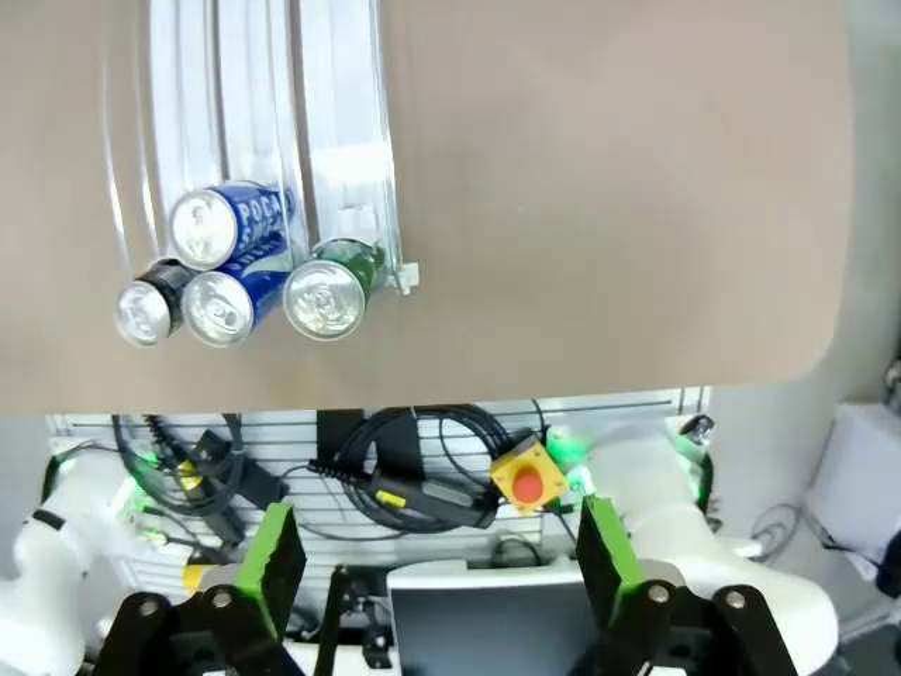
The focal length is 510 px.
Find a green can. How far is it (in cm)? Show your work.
Position in the image: (330, 289)
Opposite edges: (300, 266), (364, 304)
Size in the image = √((364 − 300)² + (304 − 266)²) = 74 px
True size ≈ 4.6 cm
Depth = focal length × true size / size in the image = 510 × 4.6 / 74 = 31.7 cm
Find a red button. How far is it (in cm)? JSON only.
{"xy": [527, 482], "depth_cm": 59.0}
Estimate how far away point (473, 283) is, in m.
0.452
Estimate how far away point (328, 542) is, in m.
0.754
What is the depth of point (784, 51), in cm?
35.9
